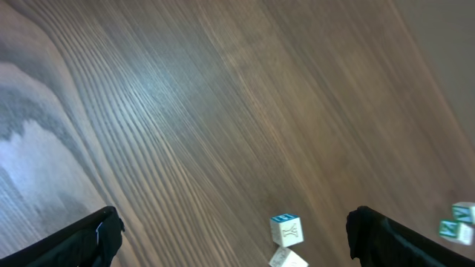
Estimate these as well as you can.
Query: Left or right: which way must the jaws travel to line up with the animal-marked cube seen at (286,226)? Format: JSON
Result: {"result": "right"}
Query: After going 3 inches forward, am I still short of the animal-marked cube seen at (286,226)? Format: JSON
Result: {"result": true}
